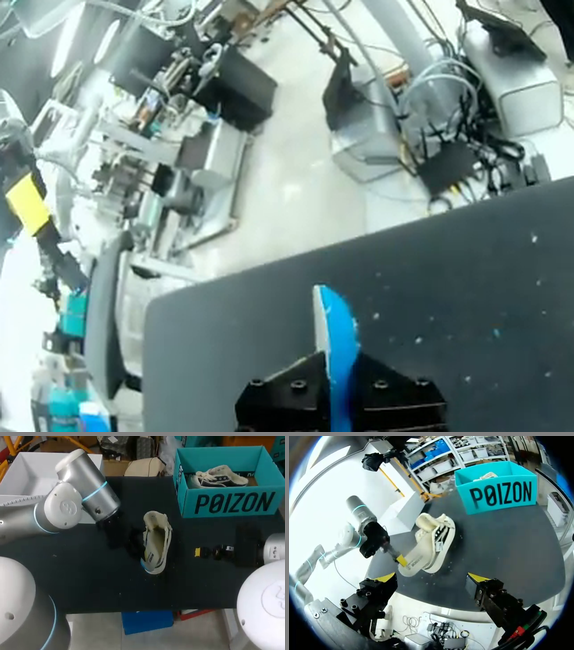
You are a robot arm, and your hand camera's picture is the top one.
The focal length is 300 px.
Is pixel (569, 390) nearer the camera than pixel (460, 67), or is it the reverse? pixel (569, 390)
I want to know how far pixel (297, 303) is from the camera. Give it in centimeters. 26.3
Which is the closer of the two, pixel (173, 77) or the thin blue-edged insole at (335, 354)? thin blue-edged insole at (335, 354)
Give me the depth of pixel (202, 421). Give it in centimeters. 31.2
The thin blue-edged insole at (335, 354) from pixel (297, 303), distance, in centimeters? 17.1
